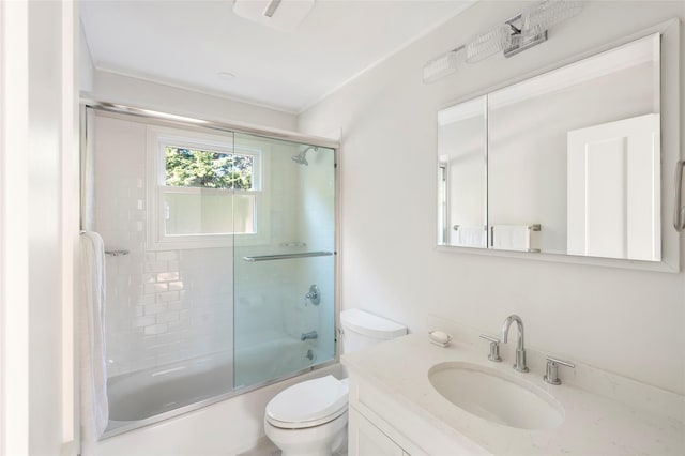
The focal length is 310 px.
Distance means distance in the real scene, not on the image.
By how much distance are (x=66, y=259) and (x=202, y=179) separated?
2.19 metres

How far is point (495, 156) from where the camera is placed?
1.37 meters

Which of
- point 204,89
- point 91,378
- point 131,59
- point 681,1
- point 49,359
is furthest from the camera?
point 204,89

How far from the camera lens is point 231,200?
255cm

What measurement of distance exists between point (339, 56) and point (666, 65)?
1556 millimetres

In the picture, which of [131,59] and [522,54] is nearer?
[522,54]

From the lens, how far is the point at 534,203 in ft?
4.05

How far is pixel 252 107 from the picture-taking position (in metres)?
2.71

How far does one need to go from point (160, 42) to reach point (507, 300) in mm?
2325

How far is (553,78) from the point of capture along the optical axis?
3.83ft

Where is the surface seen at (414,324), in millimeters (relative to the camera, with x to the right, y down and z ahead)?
(410, 550, 1759)

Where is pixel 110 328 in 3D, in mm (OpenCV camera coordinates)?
(-1602, 692, 2141)

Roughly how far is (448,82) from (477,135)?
0.34 metres

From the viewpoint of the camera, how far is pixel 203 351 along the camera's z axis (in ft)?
8.10

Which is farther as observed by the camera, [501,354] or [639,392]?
[501,354]

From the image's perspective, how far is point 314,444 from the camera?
57.7 inches

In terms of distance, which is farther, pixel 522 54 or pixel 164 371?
pixel 164 371

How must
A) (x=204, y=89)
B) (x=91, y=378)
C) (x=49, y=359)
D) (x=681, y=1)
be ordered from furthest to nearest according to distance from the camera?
(x=204, y=89)
(x=91, y=378)
(x=681, y=1)
(x=49, y=359)

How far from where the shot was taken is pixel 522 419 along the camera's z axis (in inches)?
43.4

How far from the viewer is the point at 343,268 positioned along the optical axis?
2.36 m

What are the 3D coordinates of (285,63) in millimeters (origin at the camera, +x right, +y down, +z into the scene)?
(-381, -1093, 2061)

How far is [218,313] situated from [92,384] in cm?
128

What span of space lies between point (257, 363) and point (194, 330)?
679mm
